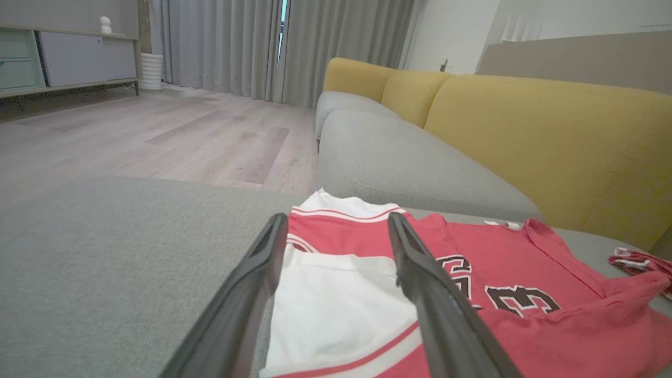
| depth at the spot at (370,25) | 311.2 centimetres. |
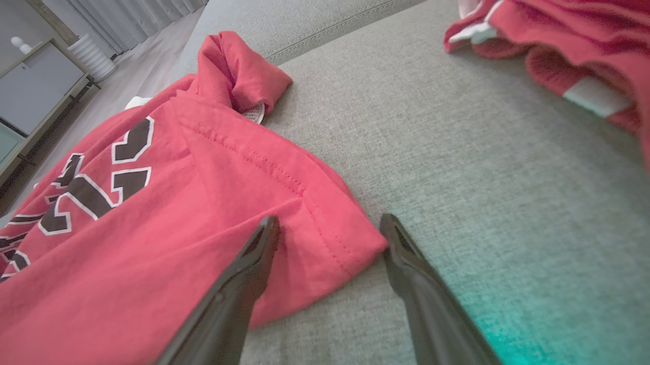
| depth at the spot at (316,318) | 8.7 centimetres. |
